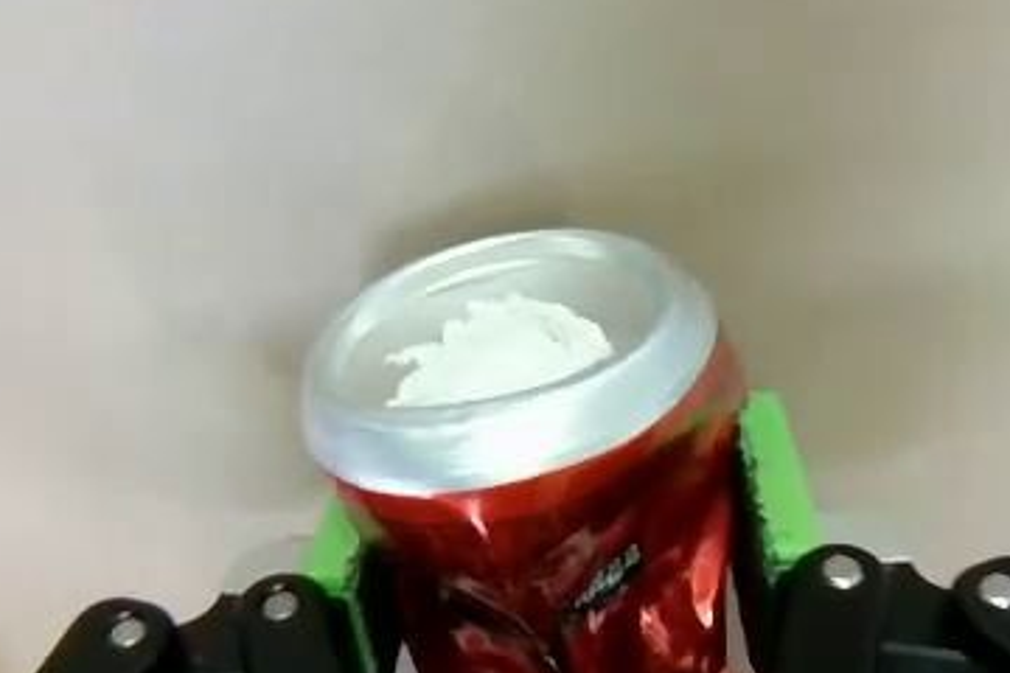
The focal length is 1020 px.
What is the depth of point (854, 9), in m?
0.124
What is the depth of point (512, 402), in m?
0.107
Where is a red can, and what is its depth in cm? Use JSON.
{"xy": [517, 379], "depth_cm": 11.4}
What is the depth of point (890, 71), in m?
0.127
